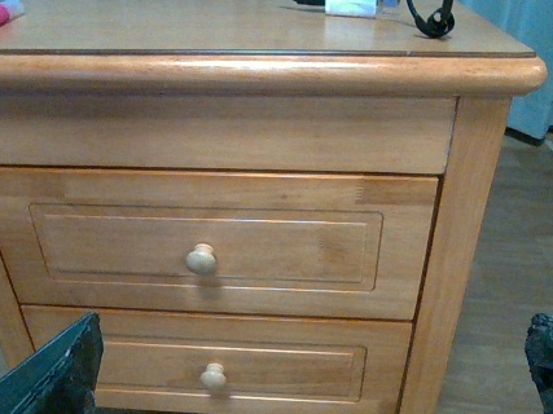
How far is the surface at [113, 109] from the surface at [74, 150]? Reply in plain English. They're about 5.1 centimetres apart.
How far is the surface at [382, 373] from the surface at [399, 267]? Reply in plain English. They're about 13.4 centimetres apart.
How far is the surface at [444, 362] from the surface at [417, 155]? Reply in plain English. They're about 22.6 centimetres apart.
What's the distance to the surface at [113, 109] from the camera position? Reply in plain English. Close to 37.6 centimetres.
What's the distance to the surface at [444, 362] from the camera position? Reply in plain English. Depth: 49.6 centimetres.
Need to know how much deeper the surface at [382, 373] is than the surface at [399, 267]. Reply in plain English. Approximately 7.2 centimetres.
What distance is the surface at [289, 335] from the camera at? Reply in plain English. Around 48.5 centimetres.
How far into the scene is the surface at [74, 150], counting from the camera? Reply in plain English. It's roughly 39.8 centimetres from the lens.
